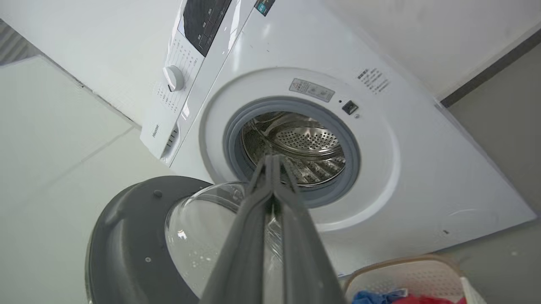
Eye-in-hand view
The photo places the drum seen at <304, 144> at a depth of 922 millimetres.
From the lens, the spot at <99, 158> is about 1121 millimetres away.
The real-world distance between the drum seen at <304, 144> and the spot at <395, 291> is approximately 588 millimetres.
